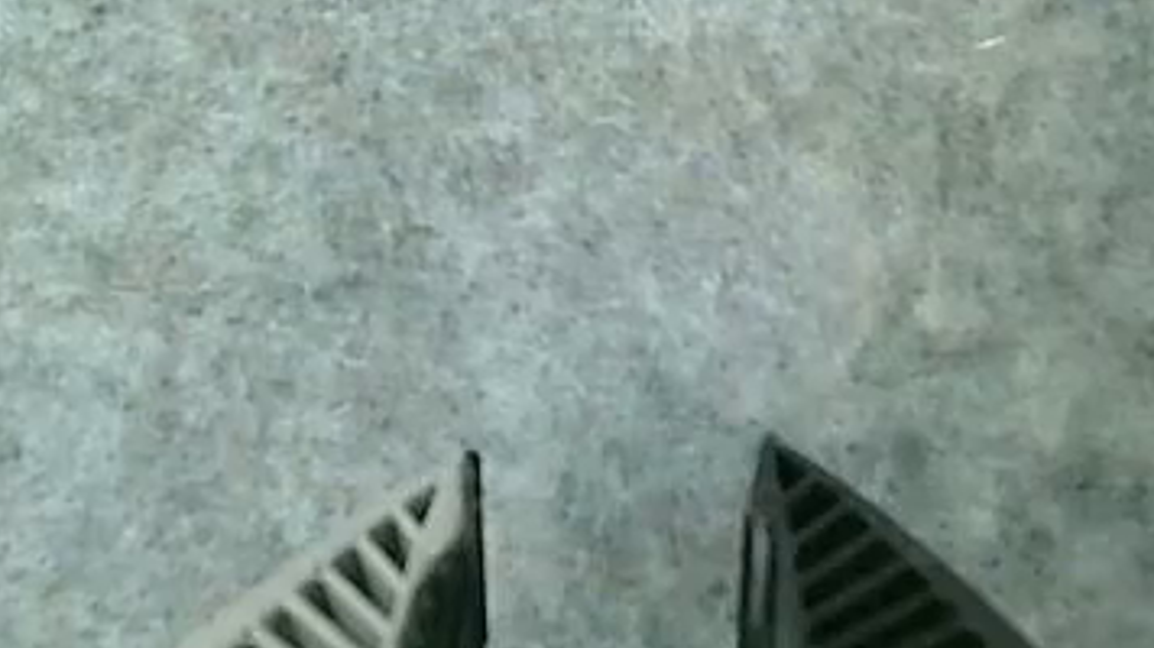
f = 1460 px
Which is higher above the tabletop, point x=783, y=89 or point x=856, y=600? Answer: Point x=856, y=600
